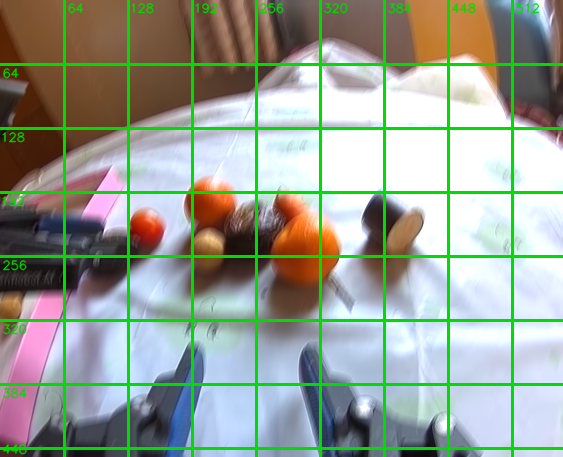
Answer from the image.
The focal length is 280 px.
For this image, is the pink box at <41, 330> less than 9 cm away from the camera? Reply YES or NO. NO
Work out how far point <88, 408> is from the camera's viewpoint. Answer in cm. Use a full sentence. The z-distance from the camera to point <88, 408> is 11.3 cm.
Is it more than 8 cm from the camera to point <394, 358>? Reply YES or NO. YES
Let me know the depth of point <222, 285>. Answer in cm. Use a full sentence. Looking through the camera, point <222, 285> is about 17.3 cm away.
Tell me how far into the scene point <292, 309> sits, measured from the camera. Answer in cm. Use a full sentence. The distance between the lens and point <292, 309> is 15.4 cm.
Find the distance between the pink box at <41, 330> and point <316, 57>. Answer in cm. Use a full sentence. In the real scene, the pink box at <41, 330> and point <316, 57> are separated by 78.0 cm, point to point.
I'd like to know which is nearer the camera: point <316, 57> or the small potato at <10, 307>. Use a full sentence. When point <316, 57> and the small potato at <10, 307> are compared by distance to the camera, the closer is the small potato at <10, 307>.
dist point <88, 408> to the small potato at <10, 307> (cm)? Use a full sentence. Measured point to point, point <88, 408> and the small potato at <10, 307> are 14.6 cm apart.
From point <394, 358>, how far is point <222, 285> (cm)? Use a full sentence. The distance of point <394, 358> from point <222, 285> is about 11.1 cm.
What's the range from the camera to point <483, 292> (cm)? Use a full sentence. Measured from the camera, point <483, 292> is 14.2 cm away.
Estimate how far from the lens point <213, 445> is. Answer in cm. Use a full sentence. From the lens, point <213, 445> is about 10.0 cm away.
